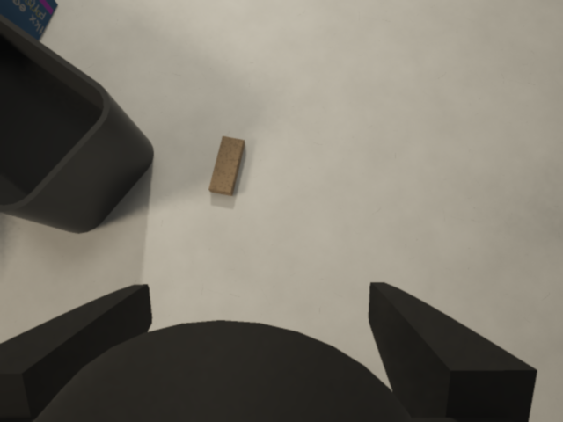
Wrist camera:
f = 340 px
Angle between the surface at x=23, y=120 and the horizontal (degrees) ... 0
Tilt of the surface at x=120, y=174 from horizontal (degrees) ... 90
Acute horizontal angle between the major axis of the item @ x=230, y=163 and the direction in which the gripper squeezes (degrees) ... 78
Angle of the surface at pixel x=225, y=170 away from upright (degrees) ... 90
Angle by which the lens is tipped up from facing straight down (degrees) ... 14
